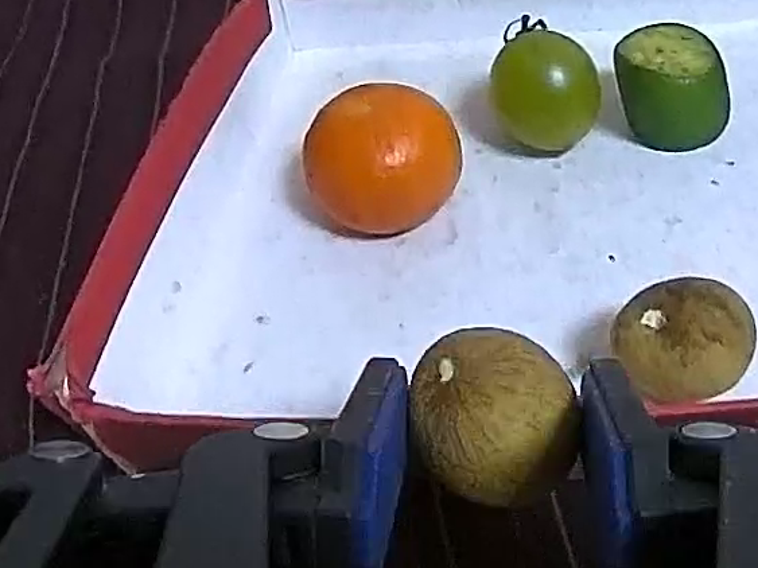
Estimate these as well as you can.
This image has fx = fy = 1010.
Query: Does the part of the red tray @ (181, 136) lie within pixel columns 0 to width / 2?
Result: yes
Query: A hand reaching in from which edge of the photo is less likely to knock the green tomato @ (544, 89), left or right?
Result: left
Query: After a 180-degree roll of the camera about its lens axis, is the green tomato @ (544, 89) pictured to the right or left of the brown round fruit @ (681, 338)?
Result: right
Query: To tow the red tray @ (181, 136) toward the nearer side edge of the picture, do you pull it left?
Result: yes
